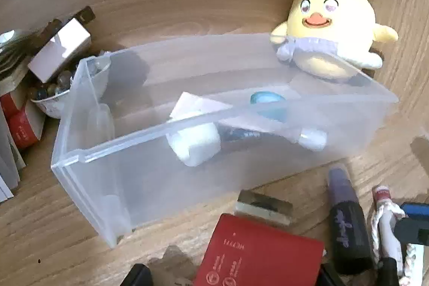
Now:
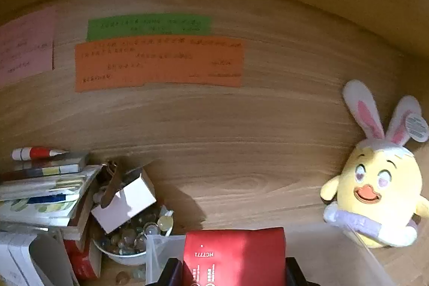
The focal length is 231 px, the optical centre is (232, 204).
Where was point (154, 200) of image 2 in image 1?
[88, 35]
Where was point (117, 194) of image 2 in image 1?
[52, 39]
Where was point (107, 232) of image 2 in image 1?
[43, 82]
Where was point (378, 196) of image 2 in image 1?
[328, 20]
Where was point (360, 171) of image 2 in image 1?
[305, 4]
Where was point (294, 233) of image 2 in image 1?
[240, 40]
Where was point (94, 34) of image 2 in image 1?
out of view
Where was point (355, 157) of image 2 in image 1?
out of view
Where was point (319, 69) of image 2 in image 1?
out of view
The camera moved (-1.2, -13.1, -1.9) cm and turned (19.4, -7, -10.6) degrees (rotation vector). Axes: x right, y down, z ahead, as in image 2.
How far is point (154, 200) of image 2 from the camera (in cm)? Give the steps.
Match in image 1: (88, 35)
Lens distortion: too large to triangulate
Depth ≈ 24.7 cm
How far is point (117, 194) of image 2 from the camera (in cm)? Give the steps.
Match in image 1: (52, 39)
Lens distortion: too large to triangulate
Depth ≈ 22.8 cm
